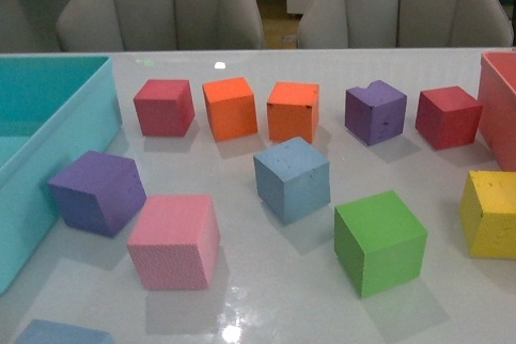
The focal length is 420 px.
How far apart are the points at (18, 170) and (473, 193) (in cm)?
43.1
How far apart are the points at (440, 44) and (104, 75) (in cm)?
73.4
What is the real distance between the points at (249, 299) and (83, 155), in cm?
23.8
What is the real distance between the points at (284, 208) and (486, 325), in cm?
22.1
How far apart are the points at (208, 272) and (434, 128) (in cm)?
33.5
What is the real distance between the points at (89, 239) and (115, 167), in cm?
7.9
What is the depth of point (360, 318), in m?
0.358
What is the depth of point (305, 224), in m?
0.446
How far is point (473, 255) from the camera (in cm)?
41.0
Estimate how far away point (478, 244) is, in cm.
39.8
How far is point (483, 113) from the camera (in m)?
0.543
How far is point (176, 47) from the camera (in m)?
1.022
